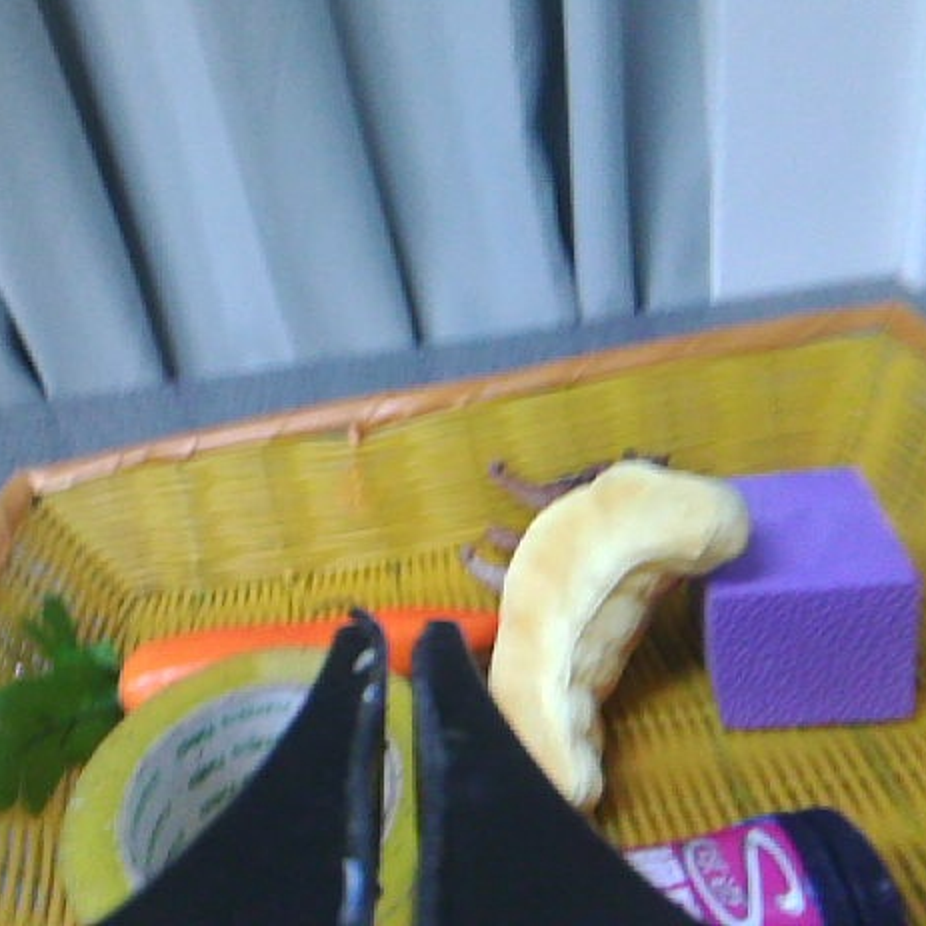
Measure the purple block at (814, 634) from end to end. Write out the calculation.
True span ≈ 8.3 cm
Edges: (806, 471), (819, 725)
Apparent span = sqrt((819 - 806)^2 + (725 - 471)^2) = 254 px
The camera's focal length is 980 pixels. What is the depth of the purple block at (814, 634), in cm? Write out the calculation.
Depth = focal length * true span / apparent span = 980 * 8.3 / 254 = 32.0 cm
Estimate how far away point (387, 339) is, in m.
0.62
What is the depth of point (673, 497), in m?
0.29
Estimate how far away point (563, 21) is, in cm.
52.9
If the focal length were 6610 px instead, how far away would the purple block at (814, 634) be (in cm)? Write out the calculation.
Depth = focal length * true span / apparent span = 6610 * 8.3 / 254 = 216.0 cm
